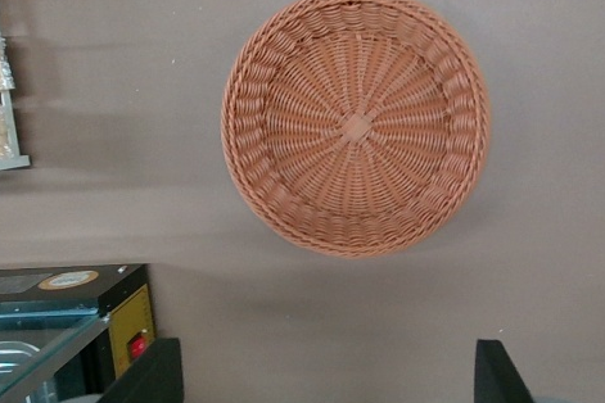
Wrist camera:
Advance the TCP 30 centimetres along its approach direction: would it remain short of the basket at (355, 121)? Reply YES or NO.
YES
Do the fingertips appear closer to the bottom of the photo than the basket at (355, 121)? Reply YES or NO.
YES
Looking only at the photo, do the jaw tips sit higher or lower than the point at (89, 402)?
Higher
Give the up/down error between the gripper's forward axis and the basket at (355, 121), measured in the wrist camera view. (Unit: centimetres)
Up by 5.9 centimetres
